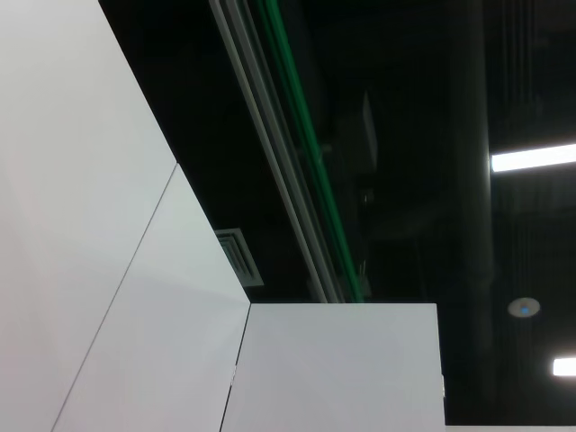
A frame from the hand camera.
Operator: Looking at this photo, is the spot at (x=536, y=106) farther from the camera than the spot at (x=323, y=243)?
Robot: No.
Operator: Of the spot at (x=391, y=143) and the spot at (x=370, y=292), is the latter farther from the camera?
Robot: Yes.
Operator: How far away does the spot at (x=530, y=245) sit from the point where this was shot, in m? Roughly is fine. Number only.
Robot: 3.4
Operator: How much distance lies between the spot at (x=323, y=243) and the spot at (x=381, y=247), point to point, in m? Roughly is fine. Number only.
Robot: 0.4
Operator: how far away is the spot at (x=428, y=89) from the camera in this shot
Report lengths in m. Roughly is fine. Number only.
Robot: 2.7
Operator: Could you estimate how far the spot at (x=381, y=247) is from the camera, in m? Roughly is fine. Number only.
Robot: 3.5
